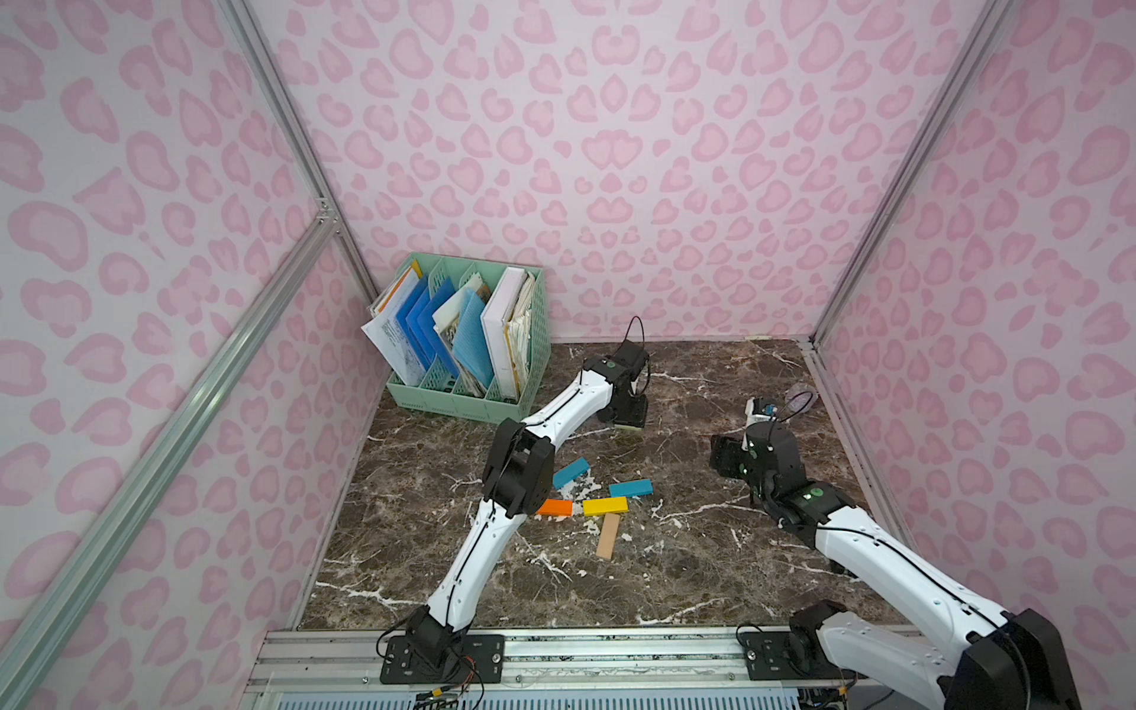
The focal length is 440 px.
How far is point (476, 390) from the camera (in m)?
1.043
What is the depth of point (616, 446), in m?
1.025
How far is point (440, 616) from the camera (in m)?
0.653
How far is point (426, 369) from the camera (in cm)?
107.8
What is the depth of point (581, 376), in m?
0.751
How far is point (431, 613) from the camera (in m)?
0.661
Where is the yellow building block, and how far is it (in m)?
(617, 504), 0.916 m
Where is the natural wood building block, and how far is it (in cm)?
(606, 546), 87.0 cm
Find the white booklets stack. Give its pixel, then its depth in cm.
(506, 312), 93.8 cm
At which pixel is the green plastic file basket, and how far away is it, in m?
(464, 337), 0.925 m
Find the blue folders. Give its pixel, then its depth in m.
(416, 316), 0.981 m
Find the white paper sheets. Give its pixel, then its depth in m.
(381, 326), 0.938 m
